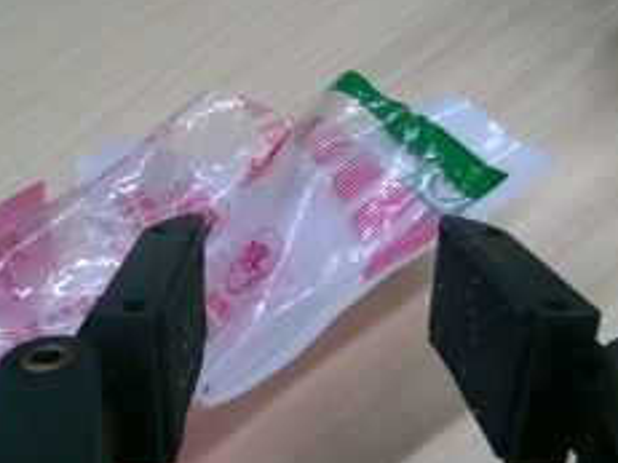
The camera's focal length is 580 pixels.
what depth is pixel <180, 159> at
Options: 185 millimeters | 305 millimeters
185 millimeters
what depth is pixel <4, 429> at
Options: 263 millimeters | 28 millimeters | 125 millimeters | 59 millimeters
59 millimeters
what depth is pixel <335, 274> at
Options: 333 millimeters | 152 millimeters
152 millimeters
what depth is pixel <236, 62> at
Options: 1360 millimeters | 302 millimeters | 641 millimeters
302 millimeters
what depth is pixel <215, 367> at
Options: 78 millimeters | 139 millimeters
139 millimeters
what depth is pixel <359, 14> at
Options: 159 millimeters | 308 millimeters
308 millimeters
